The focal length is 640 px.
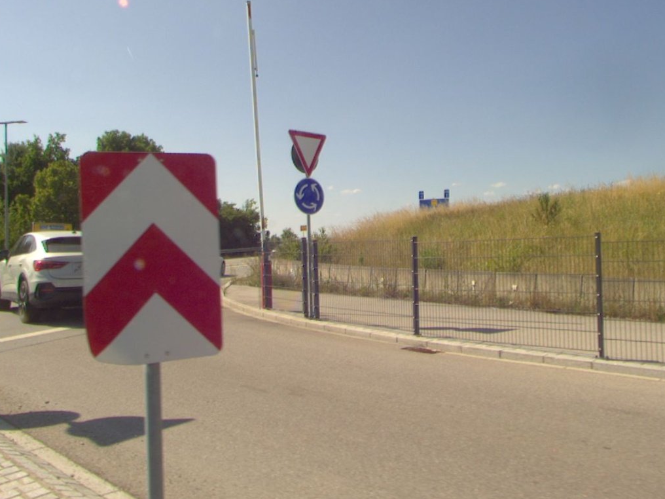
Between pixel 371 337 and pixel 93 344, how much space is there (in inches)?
149

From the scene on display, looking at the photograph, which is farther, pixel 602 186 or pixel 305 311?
pixel 602 186

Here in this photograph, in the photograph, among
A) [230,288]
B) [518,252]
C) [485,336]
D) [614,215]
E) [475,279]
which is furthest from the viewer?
[614,215]

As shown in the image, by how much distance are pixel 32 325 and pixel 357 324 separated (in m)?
5.35

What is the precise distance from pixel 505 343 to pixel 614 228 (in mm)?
10906

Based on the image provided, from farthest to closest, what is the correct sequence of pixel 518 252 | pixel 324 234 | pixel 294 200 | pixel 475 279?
pixel 324 234 > pixel 518 252 > pixel 475 279 > pixel 294 200

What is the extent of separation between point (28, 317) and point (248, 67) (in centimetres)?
989

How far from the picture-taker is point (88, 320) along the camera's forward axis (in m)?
11.3

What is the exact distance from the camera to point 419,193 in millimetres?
73533

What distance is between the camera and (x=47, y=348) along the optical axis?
8.37 m

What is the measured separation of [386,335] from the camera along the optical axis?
890 cm

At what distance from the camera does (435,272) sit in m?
15.4

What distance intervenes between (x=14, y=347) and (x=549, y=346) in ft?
23.0

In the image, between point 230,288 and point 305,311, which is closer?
point 230,288

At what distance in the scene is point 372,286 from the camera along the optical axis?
673 inches

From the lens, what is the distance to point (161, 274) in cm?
227

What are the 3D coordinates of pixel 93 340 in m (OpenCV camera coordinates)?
(-3.34, 1.21, 9.06)

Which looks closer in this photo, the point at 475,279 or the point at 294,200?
the point at 294,200

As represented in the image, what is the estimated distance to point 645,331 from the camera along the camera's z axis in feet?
32.6

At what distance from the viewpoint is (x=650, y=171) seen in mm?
22880

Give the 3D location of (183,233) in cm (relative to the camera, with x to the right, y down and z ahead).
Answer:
(-53, -6, 231)

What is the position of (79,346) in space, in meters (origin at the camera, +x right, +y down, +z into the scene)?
(-3.33, 1.23, 8.56)

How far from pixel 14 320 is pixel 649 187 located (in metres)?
19.8
